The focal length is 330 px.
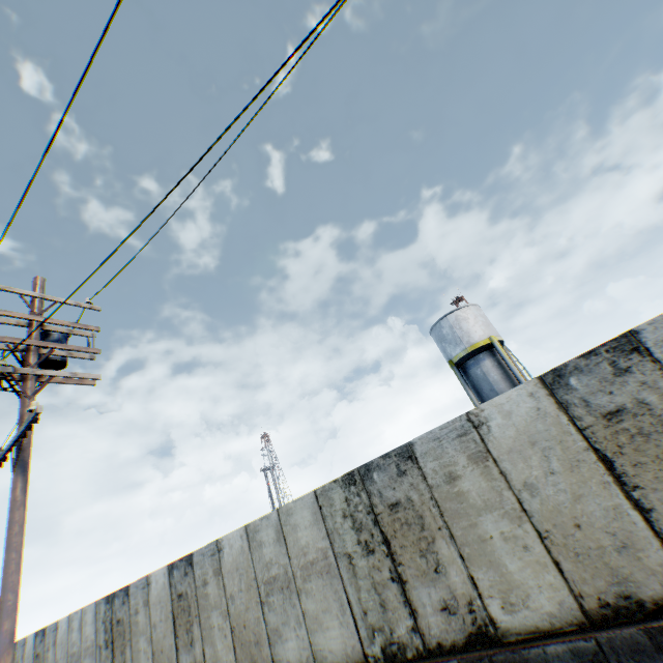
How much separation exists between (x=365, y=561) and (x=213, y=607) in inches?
190

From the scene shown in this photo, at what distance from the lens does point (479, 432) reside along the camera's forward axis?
541cm

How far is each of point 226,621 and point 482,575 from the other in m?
6.43

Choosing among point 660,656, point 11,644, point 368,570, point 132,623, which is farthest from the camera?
point 132,623

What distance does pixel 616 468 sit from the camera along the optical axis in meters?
4.34

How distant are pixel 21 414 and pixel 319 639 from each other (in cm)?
695

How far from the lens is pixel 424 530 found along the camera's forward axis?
5.62 meters

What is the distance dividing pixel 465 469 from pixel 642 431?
2.36 metres

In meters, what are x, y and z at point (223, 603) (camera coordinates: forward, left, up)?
(8.05, 2.63, -6.60)

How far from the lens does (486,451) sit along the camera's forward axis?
530 cm

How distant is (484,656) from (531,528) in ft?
6.41

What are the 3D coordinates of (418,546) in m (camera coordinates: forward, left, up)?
(5.62, -1.47, -3.65)

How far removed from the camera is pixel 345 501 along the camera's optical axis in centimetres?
662

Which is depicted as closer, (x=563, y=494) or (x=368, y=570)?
(x=563, y=494)

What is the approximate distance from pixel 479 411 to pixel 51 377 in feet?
26.6

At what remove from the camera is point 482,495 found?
5.21m

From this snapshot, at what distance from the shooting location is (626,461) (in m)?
4.30

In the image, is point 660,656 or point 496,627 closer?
point 660,656

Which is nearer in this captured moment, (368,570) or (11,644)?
(11,644)

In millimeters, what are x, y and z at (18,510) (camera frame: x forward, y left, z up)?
(5215, 4930, -2811)

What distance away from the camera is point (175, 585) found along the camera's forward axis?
9.26m

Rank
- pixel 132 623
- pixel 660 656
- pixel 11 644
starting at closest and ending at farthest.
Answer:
pixel 660 656, pixel 11 644, pixel 132 623

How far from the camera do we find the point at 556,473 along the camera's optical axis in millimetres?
4703
